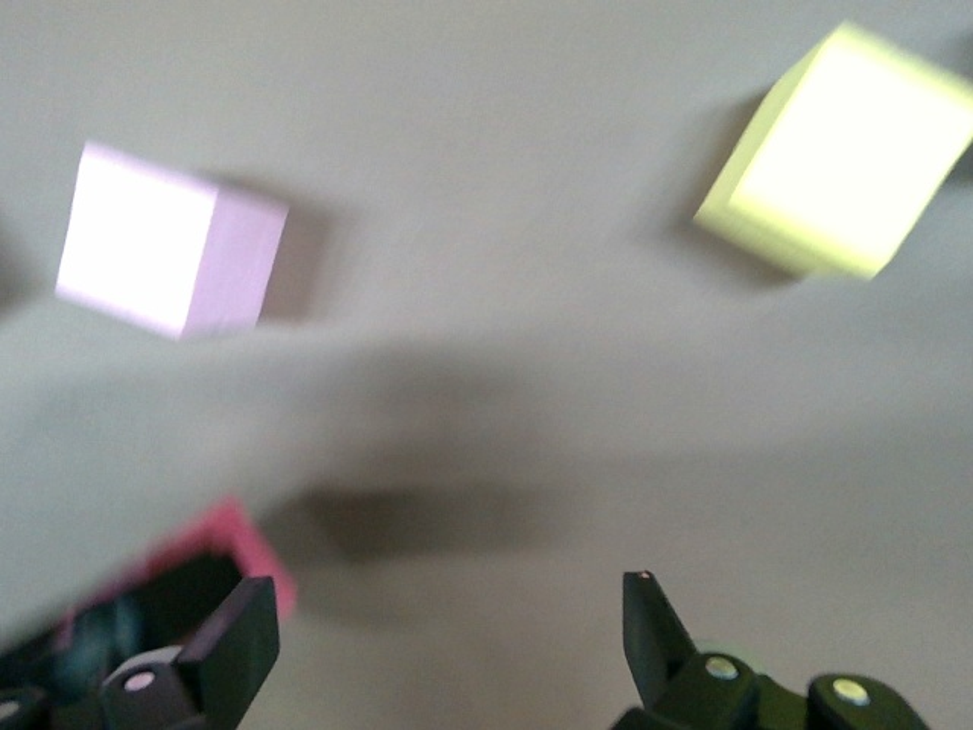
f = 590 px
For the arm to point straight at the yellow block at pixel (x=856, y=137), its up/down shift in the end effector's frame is 13.4cm up.
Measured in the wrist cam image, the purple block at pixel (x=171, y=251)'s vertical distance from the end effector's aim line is 9.6cm up.
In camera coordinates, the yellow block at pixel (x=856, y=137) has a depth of 20.1cm.
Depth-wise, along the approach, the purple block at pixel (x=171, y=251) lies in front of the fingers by 6.9cm.
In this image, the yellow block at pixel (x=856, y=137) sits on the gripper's right.
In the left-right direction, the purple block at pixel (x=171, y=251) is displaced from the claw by 10.9cm to the left.
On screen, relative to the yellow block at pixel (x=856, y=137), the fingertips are lower.
